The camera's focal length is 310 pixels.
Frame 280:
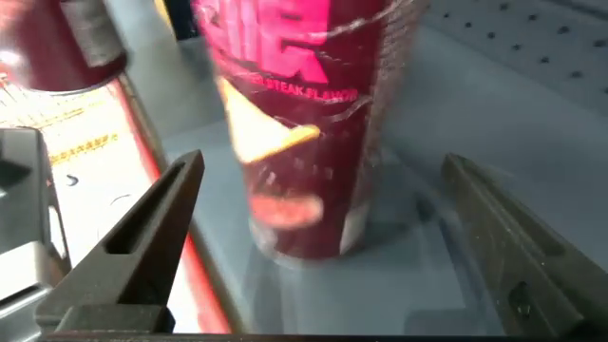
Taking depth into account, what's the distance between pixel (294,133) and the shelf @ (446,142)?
approximately 0.176 meters
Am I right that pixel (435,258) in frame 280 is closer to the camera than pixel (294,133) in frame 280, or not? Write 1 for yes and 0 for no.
0
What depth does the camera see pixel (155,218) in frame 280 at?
approximately 0.086 meters
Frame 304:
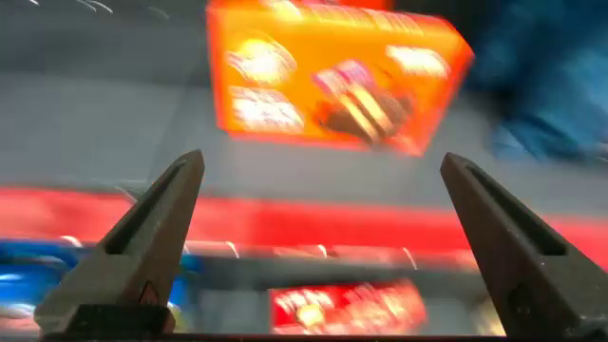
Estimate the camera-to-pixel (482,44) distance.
approximately 0.370 meters
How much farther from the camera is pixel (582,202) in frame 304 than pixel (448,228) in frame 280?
0.078 meters
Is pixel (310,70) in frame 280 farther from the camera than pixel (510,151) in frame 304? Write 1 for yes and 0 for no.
0
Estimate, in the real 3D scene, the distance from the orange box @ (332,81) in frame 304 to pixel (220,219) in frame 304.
approximately 0.140 meters
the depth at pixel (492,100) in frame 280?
approximately 0.270 meters
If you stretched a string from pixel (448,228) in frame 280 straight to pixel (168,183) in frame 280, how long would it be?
approximately 0.162 meters
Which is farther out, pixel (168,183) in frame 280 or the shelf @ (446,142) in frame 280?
the shelf @ (446,142) in frame 280
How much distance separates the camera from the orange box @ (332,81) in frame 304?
approximately 0.247 meters
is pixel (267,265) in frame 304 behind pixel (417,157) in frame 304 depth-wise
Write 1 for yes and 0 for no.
1
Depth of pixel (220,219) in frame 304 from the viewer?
approximately 0.239 meters
